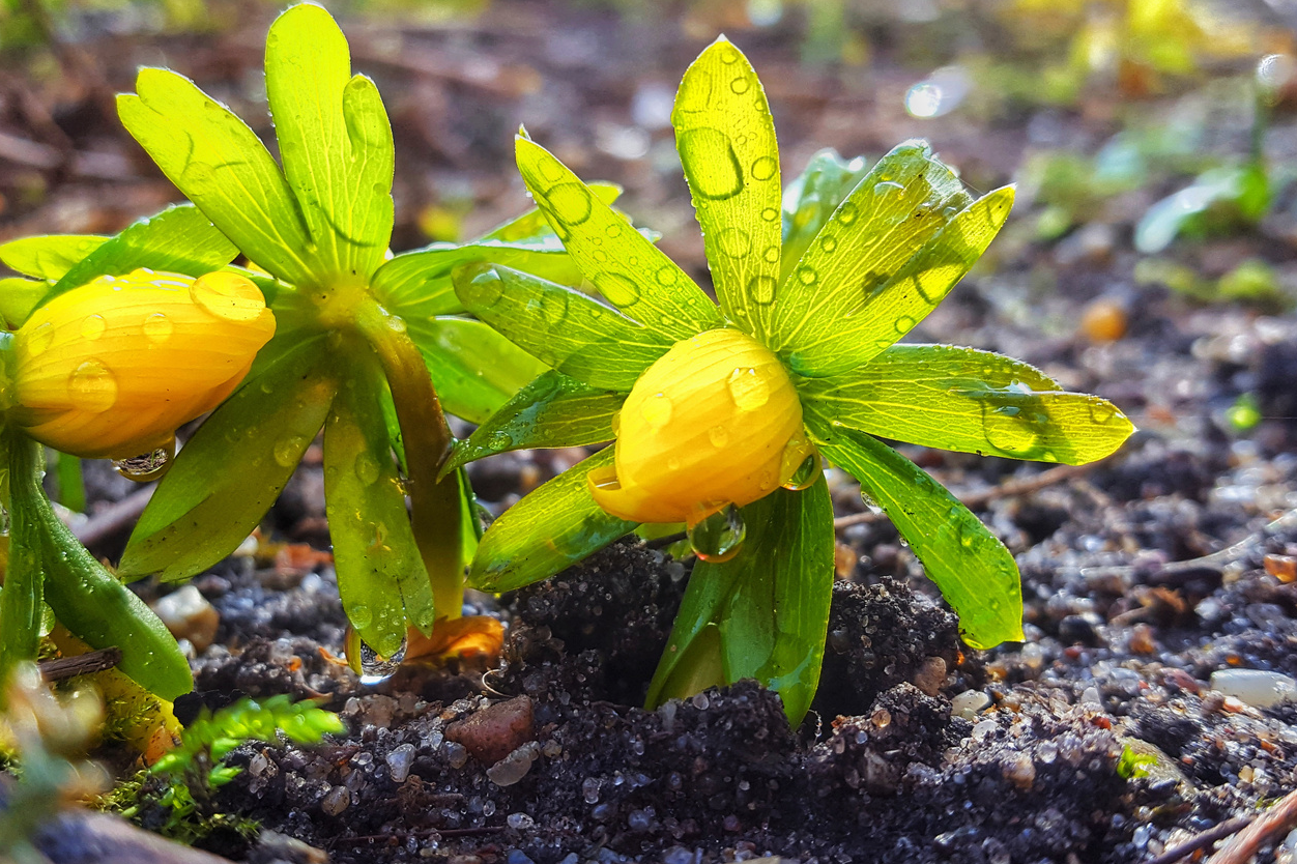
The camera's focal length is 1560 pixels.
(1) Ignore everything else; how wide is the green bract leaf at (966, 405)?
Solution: 0.008 meters.
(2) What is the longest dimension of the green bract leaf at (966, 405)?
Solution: 0.024 meters.
